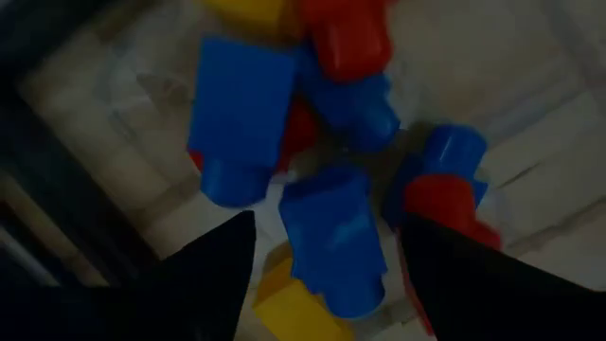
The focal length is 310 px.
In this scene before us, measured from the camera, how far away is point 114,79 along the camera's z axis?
0.544 feet

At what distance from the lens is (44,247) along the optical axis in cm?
18.4

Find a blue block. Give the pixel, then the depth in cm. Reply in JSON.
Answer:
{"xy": [333, 235], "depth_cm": 11.3}

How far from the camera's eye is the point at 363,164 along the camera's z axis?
0.567ft

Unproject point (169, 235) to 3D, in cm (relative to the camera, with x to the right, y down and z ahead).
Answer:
(-8.2, 3.8, 18.6)

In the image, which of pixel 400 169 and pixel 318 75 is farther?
pixel 400 169

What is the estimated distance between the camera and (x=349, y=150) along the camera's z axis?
0.17m

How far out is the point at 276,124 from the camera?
0.340 ft

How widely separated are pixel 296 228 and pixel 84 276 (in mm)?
162

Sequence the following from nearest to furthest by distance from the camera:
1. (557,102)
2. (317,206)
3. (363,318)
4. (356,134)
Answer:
(317,206)
(356,134)
(557,102)
(363,318)

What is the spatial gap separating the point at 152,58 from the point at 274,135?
104 millimetres

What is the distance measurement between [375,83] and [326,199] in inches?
2.20

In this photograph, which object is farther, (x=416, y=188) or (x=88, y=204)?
(x=88, y=204)

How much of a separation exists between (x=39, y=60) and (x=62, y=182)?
67mm

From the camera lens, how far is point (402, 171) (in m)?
0.16

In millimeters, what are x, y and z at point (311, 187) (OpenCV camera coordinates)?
(2, 5, 116)

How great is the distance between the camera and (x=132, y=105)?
169 millimetres

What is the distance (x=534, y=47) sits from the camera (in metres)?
0.16
